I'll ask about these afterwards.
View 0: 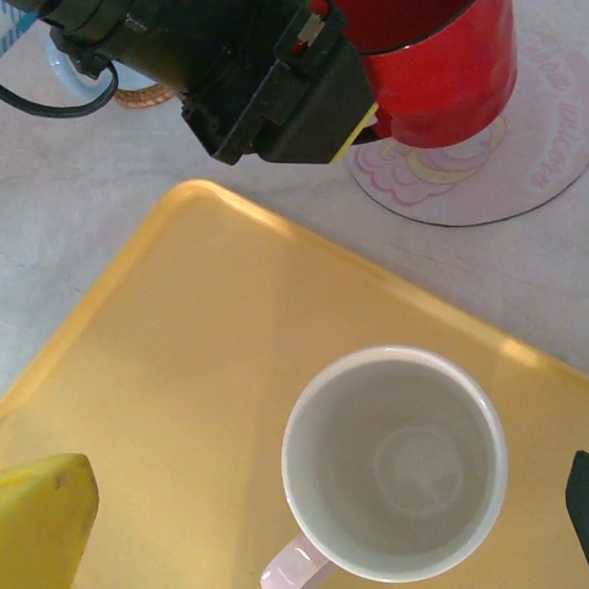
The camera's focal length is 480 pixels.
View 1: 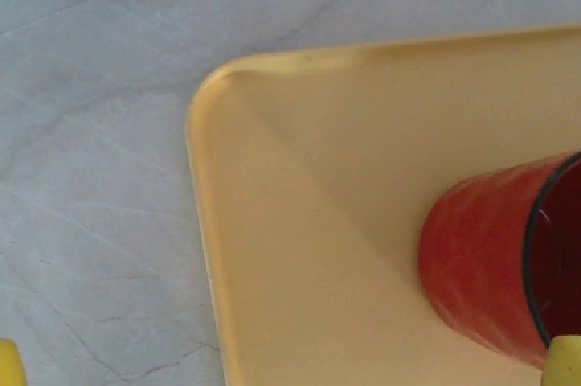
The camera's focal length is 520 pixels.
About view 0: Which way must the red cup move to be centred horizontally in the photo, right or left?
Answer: left
